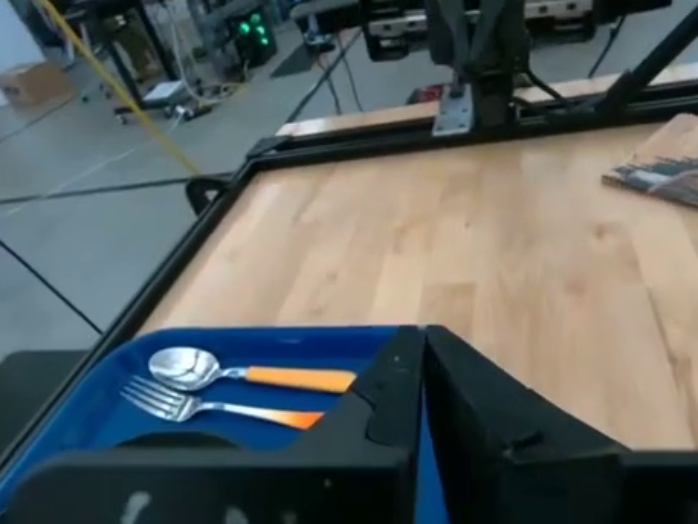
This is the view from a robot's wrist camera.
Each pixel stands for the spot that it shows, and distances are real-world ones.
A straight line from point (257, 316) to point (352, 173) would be 28.8 cm long.
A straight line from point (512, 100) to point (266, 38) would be 562.2 cm long.
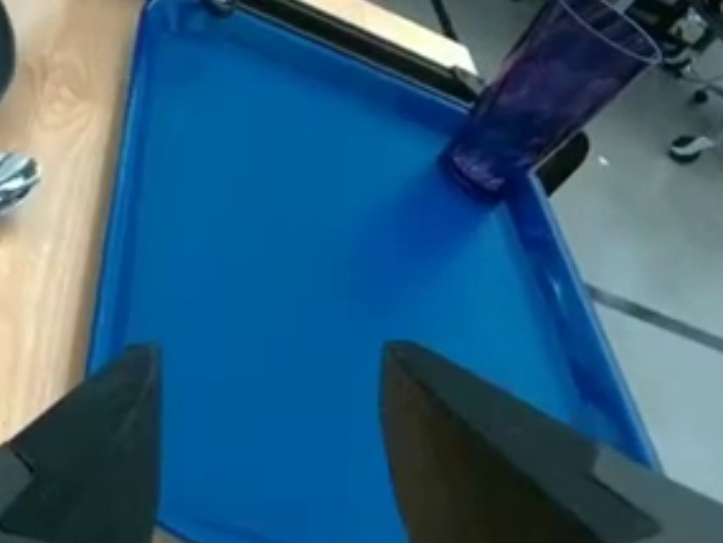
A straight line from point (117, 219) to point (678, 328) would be 268.9 cm long.
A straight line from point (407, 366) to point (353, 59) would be 63.2 cm long.
